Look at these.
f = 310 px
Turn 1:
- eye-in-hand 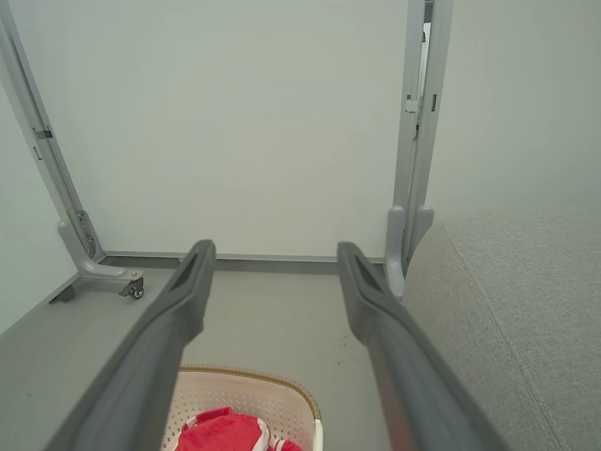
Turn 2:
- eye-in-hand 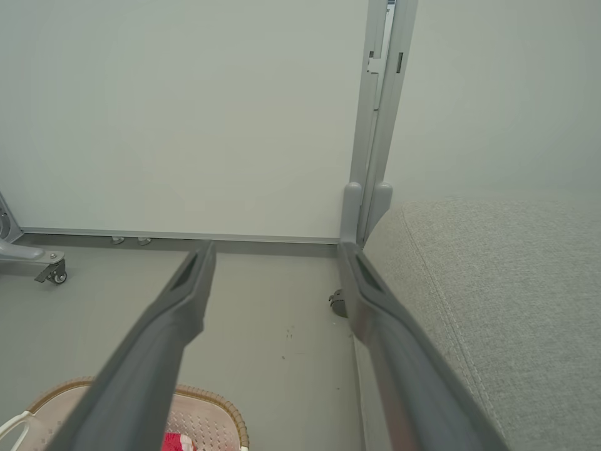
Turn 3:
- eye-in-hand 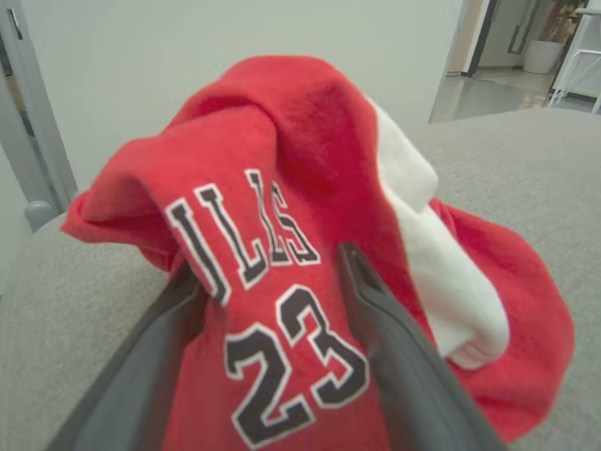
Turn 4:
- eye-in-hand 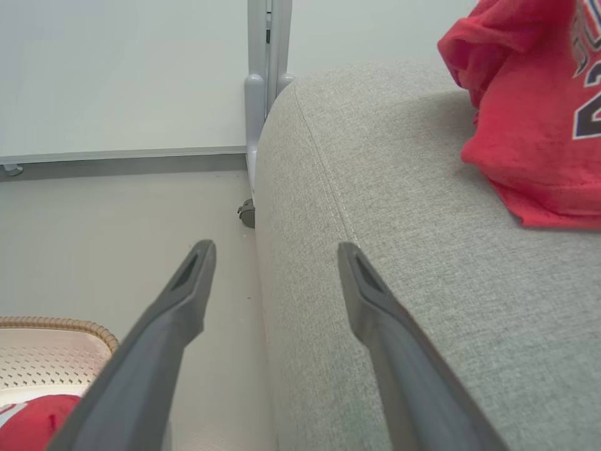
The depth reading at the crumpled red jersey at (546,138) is 0.155 metres.
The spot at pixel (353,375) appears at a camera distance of 0.154 metres.
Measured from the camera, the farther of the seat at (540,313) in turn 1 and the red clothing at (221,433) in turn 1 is the red clothing.
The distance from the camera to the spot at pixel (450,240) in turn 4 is 0.171 metres.
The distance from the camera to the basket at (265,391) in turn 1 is 0.489 metres.
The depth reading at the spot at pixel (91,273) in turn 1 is 0.861 metres.
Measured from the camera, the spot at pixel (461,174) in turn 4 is 0.202 metres away.
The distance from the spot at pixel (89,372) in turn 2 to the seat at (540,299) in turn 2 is 0.696 metres.
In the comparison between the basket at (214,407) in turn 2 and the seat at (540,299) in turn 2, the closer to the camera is the seat.
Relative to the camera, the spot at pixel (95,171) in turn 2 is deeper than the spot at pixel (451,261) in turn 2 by 0.374 metres.
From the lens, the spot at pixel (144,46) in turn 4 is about 0.516 metres away.
